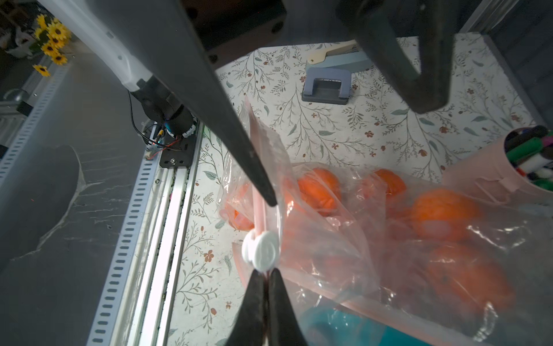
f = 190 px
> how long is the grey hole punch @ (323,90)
10.1 cm
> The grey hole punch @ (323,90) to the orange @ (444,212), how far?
32.6 cm
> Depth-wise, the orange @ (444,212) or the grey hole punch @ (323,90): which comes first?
The orange
